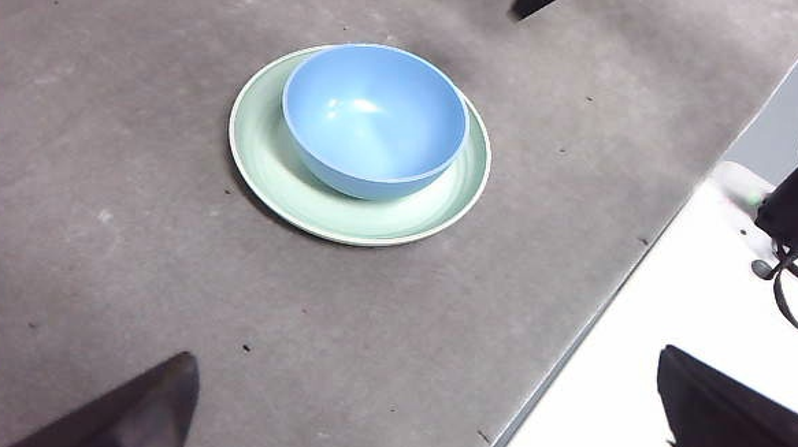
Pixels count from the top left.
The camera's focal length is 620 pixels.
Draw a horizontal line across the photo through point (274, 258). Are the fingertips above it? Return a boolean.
False.
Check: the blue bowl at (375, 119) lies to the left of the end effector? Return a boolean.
True
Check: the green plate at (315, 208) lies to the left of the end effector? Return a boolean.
True
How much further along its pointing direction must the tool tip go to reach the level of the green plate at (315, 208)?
31.9 cm.
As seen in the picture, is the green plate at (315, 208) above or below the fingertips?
Above.
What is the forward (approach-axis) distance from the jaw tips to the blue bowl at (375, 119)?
40.6 cm.
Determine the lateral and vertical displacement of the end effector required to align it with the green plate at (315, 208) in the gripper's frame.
Left 8.4 cm, then down 8.1 cm.
